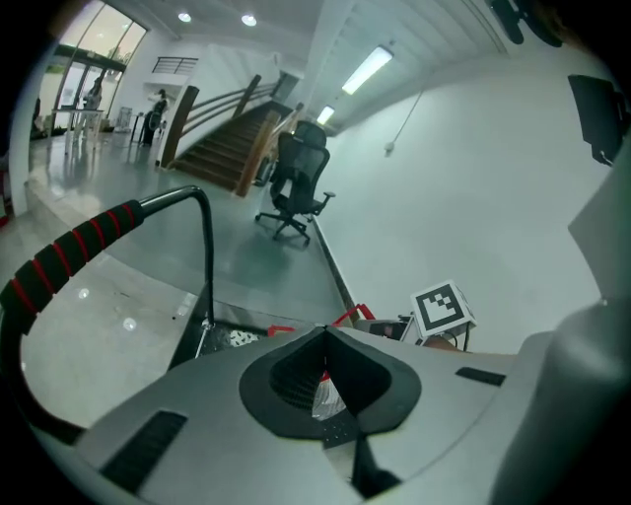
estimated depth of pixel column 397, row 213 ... 970mm
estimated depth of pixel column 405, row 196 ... 941mm
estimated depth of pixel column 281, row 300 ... 872mm
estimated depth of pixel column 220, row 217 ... 1290mm
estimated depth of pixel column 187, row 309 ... 615mm
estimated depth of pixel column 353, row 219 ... 1470mm
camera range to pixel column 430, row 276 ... 649mm
